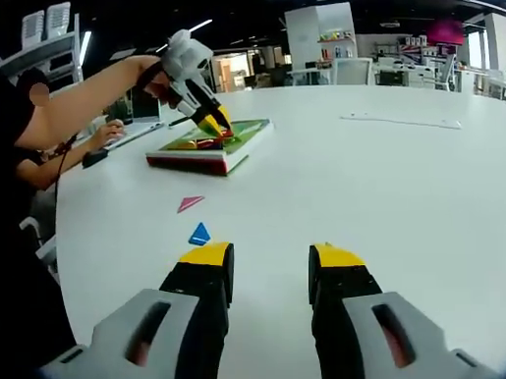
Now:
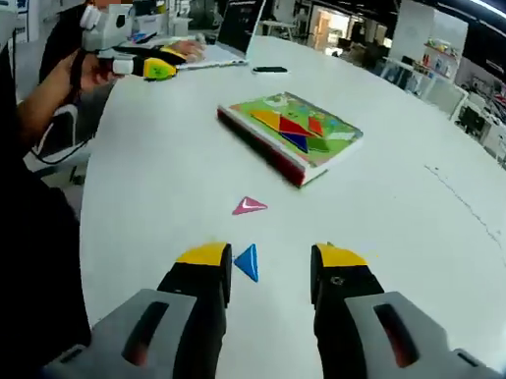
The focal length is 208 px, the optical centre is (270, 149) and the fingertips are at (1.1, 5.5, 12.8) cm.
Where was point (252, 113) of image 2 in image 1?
[173, 147]
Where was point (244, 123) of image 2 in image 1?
[168, 154]
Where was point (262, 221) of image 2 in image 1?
[204, 208]
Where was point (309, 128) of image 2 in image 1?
[222, 136]
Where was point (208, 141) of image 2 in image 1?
[145, 180]
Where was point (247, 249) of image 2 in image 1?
[197, 228]
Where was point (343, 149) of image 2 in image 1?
[254, 135]
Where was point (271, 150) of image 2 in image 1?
[194, 160]
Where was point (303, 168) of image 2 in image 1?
[221, 156]
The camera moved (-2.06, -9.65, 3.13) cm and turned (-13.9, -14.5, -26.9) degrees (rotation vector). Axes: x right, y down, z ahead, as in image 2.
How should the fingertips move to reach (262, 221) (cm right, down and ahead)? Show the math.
Match in image 1: (204, 208)
Lens distortion: small
Corrected for the turn = (204, 208) rotated by (13.9, 14.5, 26.9) degrees = (251, 134)
Parallax in y = 134 - 221 = -87 px
Pixels from centre = 134 - 149 = -15 px
Depth = (focal length * move down - pixels from centre * move ahead) / parallax = (208 * (-9.65) - (-15) * 3.13) / (-87) = (-2007.2 - (-46.95)) / (-87) = -1960.25 / (-87) = 22.5 cm
Right of the camera ~ -0.8 cm
Down from the camera ~ 8.1 cm
Offset = (right, down, depth) - fingertips = (-0.8, 8.1, 22.5) - (1.1, 5.5, 12.8) = (-1.9, 2.6, 9.7) cm
Is that point where the fingertips would close? no
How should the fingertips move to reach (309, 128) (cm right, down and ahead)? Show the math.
Match in image 1: (222, 136)
Lens distortion: small
Corrected for the turn = (222, 136) rotated by (13.9, 14.5, 26.9) degrees = (296, 77)
Parallax in y = 77 - 128 = -51 px
Pixels from centre = 77 - 149 = -72 px
Depth = (focal length * move down - pixels from centre * move ahead) / parallax = (208 * (-9.65) - (-72) * 3.13) / (-51) = (-2007.2 - (-225.36)) / (-51) = -1781.84 / (-51) = 34.9 cm
Right of the camera ~ 6.8 cm
Down from the camera ~ -3.6 cm
Offset = (right, down, depth) - fingertips = (6.8, -3.6, 34.9) - (1.1, 5.5, 12.8) = (5.7, -9.1, 22.1) cm
Is that point where the fingertips would close? no
